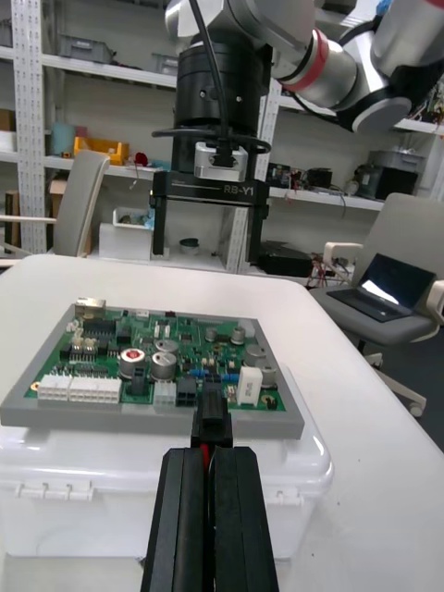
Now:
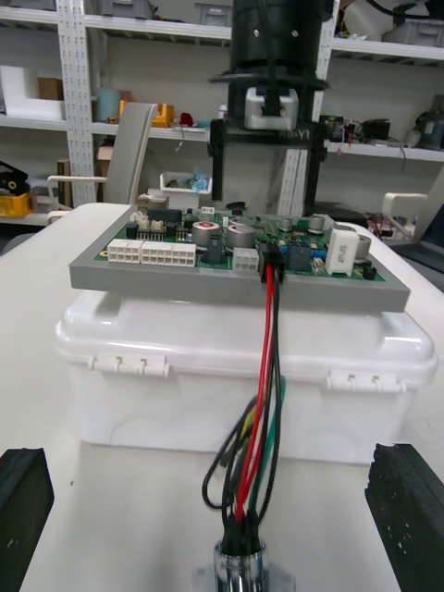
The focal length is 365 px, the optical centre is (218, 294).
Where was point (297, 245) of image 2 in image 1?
[210, 380]
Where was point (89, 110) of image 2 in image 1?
[42, 144]
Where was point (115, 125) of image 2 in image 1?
[68, 159]
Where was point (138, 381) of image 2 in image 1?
[65, 500]
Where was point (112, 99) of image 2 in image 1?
[67, 134]
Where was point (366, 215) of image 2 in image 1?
[312, 255]
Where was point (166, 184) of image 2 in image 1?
[118, 219]
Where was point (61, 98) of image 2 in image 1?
[13, 130]
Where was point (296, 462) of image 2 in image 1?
hidden
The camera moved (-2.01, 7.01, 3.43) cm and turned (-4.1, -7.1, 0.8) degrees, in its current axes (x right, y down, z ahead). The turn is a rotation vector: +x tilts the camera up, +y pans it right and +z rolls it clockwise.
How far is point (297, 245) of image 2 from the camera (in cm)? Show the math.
In image 1: (210, 380)
Lens distortion: small
Without the rotation = (210, 380) rotated by (4.1, 7.1, -0.8) degrees = (256, 353)
Parallax in y = 353 − 245 = 108 px
Pixels from centre = 353 − 294 = 59 px
Depth = (focal length × move down − pixels from centre × move ahead) ÷ parallax = (365 × 7.01 − 59 × 3.43) ÷ 108 = (2558.65 − 202.37) ÷ 108 = 2356.28 ÷ 108 = 21.8 cm
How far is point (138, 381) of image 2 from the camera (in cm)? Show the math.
In image 1: (65, 500)
Lens distortion: small
Without the rotation = (65, 500) rotated by (4.1, 7.1, -0.8) degrees = (123, 461)
Parallax in y = 461 − 381 = 80 px
Pixels from centre = 461 − 294 = 167 px
Depth = (focal length × move down − pixels from centre × move ahead) ÷ parallax = (365 × 7.01 − 167 × 3.43) ÷ 80 = (2558.65 − 572.81) ÷ 80 = 1985.84 ÷ 80 = 24.8 cm
